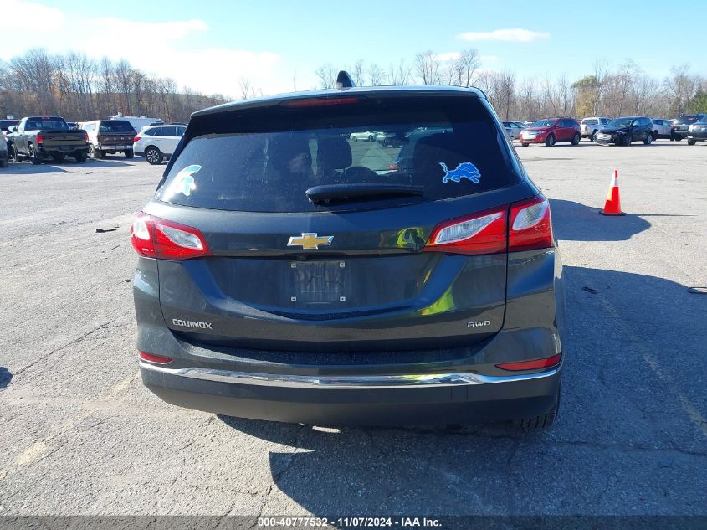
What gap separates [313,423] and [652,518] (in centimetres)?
158

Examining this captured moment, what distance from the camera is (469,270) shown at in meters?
2.35

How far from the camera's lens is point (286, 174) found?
2582 millimetres

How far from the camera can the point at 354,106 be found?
2.66m

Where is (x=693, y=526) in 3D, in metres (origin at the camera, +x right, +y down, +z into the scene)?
(1.48, 1.14, 2.36)

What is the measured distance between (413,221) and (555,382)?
39.6 inches

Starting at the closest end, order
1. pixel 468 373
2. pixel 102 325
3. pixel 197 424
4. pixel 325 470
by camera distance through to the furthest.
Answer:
1. pixel 468 373
2. pixel 325 470
3. pixel 197 424
4. pixel 102 325

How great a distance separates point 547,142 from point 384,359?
123ft

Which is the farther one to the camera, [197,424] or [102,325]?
[102,325]

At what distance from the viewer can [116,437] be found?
3258mm

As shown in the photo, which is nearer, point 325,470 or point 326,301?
point 326,301

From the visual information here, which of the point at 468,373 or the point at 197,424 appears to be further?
the point at 197,424

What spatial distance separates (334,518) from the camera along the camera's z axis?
8.33ft

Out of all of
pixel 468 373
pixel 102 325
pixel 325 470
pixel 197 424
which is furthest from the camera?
pixel 102 325

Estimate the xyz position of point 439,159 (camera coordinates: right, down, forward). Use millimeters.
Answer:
(399, -488, 2508)

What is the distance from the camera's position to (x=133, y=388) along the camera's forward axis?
12.6 feet

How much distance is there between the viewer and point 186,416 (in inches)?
137

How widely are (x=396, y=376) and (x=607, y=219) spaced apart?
856 cm

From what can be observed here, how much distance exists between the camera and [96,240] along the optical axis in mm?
8789

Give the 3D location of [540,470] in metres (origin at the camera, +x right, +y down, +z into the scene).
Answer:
(0.96, 1.06, 2.80)

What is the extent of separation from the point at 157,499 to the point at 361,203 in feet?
5.88

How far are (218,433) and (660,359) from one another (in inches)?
126

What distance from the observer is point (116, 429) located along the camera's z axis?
3332 millimetres
